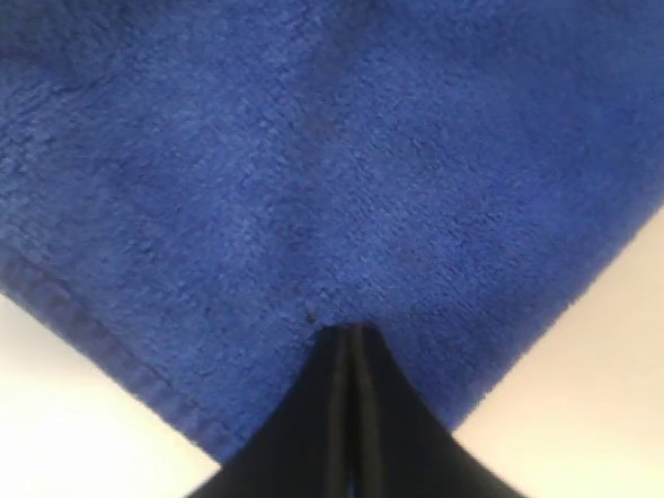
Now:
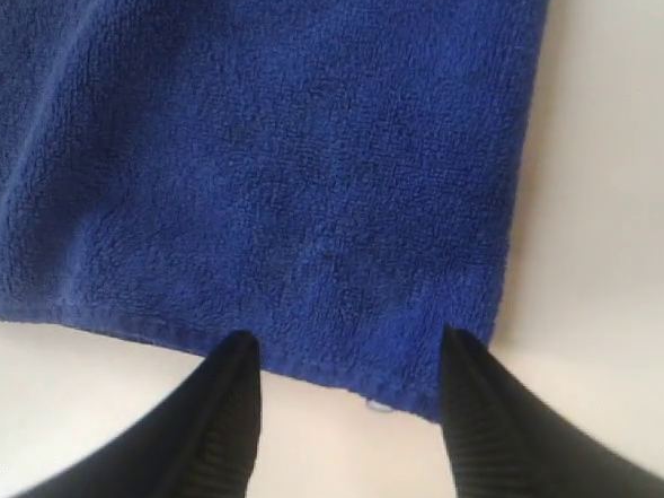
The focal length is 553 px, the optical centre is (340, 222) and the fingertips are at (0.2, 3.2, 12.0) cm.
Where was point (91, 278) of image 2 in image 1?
out of view
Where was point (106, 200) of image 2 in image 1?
[67, 67]
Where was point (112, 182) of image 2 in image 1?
[95, 50]
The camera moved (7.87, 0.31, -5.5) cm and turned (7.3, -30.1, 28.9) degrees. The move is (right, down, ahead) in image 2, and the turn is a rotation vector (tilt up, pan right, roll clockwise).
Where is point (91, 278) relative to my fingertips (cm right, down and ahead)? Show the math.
Match in image 1: out of view, so can't triangulate
Depth by eye ≈ 17.9 cm
Right of the camera = (x - centre x) * depth / focal length = (91 - 340) * 17.9 / 553 = -8.1 cm
Down from the camera = (y - centre y) * depth / focal length = (278 - 222) * 17.9 / 553 = 1.8 cm
From the fingertips = (right, down, depth) - fingertips = (-8.1, 1.8, 17.9) - (0.2, 3.2, 12.0) = (-8.3, -1.4, 5.9) cm
Would closing now pinch that exact spot? no
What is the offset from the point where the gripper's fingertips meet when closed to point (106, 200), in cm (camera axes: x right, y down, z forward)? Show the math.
Match in image 1: (67, 67)
Lens distortion: small
With the camera's turn undone = (67, 67) rotated by (-7.3, 30.1, -28.9) degrees = (350, 216)
Disparity in x = 350 - 106 = 244 px
Pixels from centre = 350 - 340 = 10 px
Depth = (focal length * move right - pixels from centre * move ahead) / disparity = (553 * 7.87 - 10 * (-5.5)) / 244 = (4352.11 - (-55)) / 244 = 4407.11 / 244 = 18.1 cm
Right of the camera = (x - centre x) * depth / focal length = (106 - 340) * 18.1 / 553 = -7.7 cm
Down from the camera = (y - centre y) * depth / focal length = (200 - 222) * 18.1 / 553 = -0.7 cm
From the fingertips = (right, down, depth) - fingertips = (-7.7, -0.7, 18.1) - (0.2, 3.2, 12.0) = (-7.9, -3.9, 6.1) cm
Would closing now pinch that exact spot? no
